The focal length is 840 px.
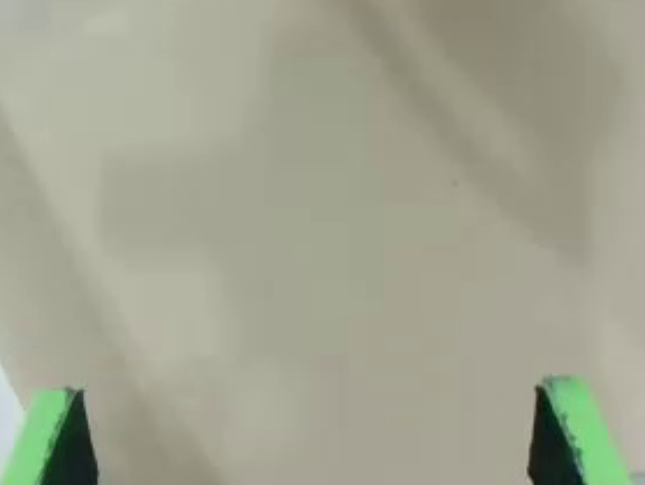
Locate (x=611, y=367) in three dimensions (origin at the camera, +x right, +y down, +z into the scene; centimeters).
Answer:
(9.1, 4.1, 25.2)

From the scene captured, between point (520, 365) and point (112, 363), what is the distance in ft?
0.43

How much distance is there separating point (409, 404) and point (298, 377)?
1.41 inches

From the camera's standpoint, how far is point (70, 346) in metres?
0.27

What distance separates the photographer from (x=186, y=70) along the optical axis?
27.1cm

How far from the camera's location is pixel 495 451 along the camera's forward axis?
254 mm

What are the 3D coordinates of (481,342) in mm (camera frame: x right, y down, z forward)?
(49, 32, 256)

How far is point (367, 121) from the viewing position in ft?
0.87

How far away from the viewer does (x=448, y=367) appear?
0.844ft

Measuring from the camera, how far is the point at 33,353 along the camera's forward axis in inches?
10.65

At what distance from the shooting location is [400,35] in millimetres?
264

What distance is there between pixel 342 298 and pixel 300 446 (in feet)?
0.16

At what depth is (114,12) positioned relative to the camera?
27.5cm

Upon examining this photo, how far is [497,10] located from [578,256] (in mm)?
84

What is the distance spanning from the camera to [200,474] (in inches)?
10.36

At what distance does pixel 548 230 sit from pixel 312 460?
0.339 ft

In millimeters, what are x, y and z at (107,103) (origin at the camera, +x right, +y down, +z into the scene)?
(-73, -46, 273)

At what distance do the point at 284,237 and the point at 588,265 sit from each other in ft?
0.32
